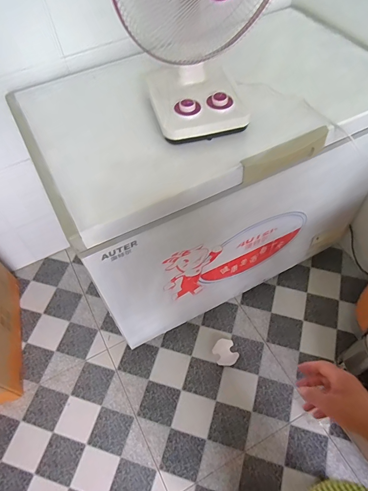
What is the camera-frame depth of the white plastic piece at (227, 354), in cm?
142.6
